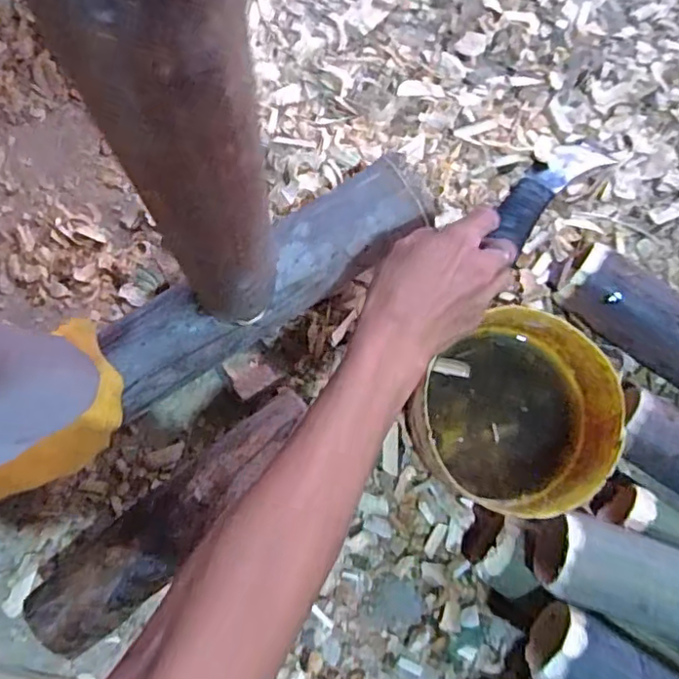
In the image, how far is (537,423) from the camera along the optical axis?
545 millimetres

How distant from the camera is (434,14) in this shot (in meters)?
0.611

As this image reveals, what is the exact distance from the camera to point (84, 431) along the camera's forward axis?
43.7 centimetres

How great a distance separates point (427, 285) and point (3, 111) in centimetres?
48.2

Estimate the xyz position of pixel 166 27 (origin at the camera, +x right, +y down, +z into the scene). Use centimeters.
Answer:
(-4.4, -8.0, 15.5)

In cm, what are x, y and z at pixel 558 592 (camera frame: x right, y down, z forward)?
(15.2, 17.6, 41.9)

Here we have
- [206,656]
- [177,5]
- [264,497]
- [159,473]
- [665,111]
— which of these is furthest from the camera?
[665,111]

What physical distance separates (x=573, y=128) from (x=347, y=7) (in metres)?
0.254

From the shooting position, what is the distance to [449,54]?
594 millimetres

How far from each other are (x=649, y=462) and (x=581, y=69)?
374 millimetres

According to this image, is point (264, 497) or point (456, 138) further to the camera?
point (456, 138)

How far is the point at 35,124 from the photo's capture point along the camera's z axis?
1.939 feet

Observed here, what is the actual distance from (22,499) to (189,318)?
22.5 cm

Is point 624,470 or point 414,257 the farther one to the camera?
point 624,470

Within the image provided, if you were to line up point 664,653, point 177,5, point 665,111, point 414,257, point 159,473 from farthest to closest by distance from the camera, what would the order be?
point 665,111
point 159,473
point 664,653
point 414,257
point 177,5

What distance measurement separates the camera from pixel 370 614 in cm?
51.0

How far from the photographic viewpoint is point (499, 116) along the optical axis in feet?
1.885

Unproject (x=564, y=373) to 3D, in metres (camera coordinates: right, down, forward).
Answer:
(0.193, 0.029, 0.519)

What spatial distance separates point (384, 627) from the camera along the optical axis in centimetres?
50.9

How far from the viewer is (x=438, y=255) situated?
14.92 inches

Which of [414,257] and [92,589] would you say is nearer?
[414,257]

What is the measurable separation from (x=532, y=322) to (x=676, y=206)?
20.5 centimetres

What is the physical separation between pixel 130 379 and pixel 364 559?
24.6 centimetres
